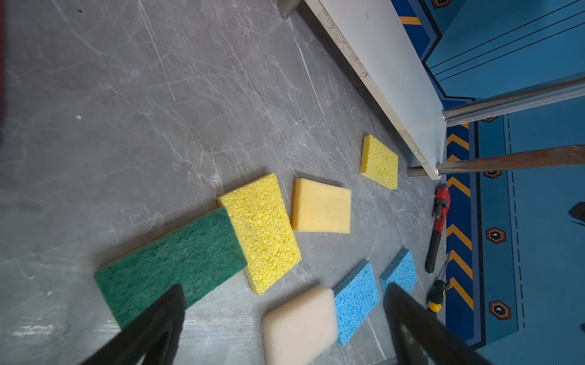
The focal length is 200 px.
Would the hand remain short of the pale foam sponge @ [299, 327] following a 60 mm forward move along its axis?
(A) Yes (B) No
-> (A)
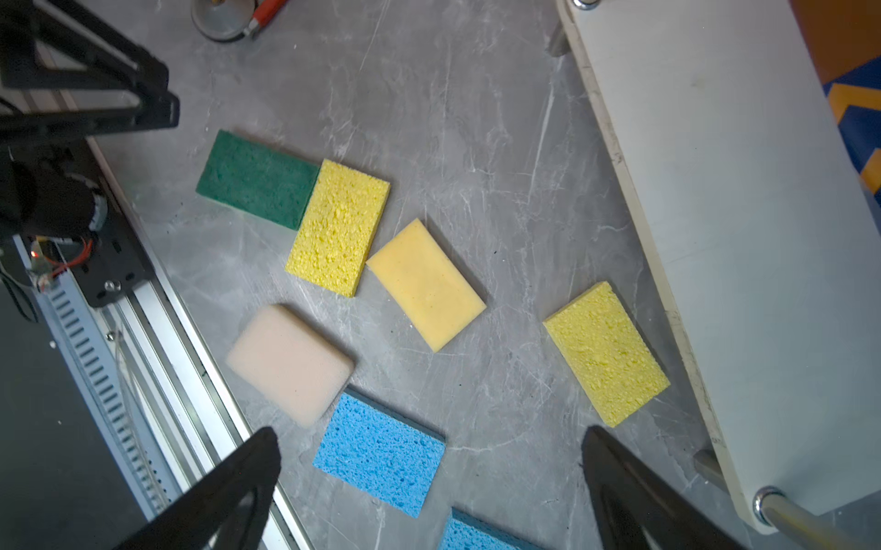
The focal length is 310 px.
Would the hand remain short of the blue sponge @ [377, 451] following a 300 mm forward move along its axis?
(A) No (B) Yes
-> (A)
